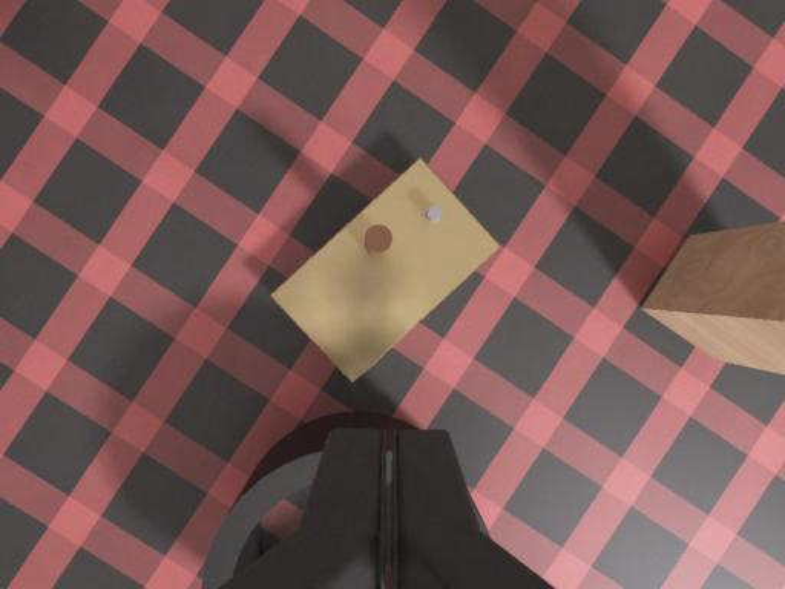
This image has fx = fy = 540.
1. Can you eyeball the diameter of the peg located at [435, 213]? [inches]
0.2
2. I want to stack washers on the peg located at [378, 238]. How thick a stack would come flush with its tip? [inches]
1.3
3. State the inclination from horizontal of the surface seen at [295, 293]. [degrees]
0
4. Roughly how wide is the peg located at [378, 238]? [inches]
0.3
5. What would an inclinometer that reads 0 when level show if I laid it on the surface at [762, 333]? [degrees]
90
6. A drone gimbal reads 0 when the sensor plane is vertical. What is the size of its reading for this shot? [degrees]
87
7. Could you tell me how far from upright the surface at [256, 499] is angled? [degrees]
89
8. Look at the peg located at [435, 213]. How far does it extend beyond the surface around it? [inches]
0.3
